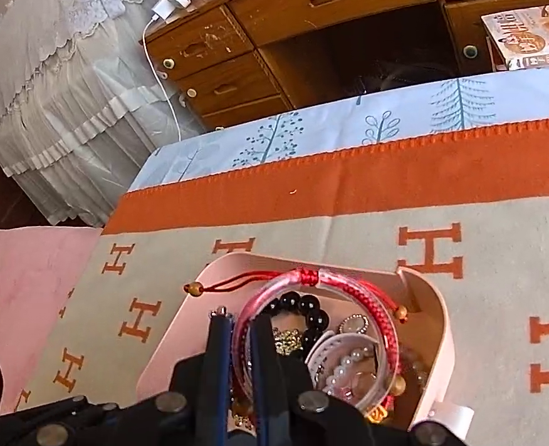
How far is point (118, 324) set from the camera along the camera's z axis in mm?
353

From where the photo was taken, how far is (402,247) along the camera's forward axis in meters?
0.256

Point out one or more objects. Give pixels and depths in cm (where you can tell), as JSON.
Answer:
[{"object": "red cord bracelet", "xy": [385, 325]}, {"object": "pink tray", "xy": [438, 315], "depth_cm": 17.2}]

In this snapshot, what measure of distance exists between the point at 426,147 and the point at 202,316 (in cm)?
22.5

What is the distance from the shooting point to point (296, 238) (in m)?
0.312

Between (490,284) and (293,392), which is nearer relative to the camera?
(293,392)

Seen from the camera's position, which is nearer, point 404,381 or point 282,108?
point 404,381

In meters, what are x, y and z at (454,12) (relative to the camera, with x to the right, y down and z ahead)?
(0.400, -0.451, 0.671)

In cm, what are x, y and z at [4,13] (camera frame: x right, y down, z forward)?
(-137.8, -111.5, 140.4)

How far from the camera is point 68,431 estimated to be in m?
0.062

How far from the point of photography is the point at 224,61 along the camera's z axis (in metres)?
1.014

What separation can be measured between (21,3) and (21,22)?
9.0cm

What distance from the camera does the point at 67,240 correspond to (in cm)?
86.3

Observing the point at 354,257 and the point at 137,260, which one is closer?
the point at 354,257

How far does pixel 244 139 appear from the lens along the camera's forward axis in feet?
1.509

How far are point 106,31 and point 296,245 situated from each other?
1167 millimetres

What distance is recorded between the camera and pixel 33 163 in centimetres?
163.1

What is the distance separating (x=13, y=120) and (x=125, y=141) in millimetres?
791
